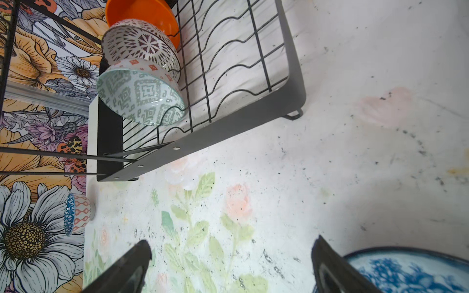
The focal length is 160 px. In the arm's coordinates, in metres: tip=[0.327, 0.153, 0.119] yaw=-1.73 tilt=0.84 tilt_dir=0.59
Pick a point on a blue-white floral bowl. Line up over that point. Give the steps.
Blue-white floral bowl: at (406, 274)
Where the gripper would land: (287, 212)
Gap right in the picture ≈ 0.087 m
Gap up in the picture ≈ -0.027 m
Picture right, in the arm's axes = (cos(yaw), sin(yaw)) = (cos(-1.73), sin(-1.73)) = (-0.159, -0.987)
Picture up, in the arm's axes = (-sin(yaw), cos(yaw)) = (0.987, -0.159)
Move = gap right * picture right + gap up * picture up = 0.087 * (-0.159, -0.987) + (-0.027) * (0.987, -0.159) = (-0.040, -0.082) m
New position = tip + move = (0.327, 0.153) + (-0.040, -0.082) = (0.287, 0.071) m
Length of the move = sqrt((-0.040)^2 + (-0.082)^2) = 0.091 m
Already lined up (within 0.02 m)? 0.091 >= 0.02, so no
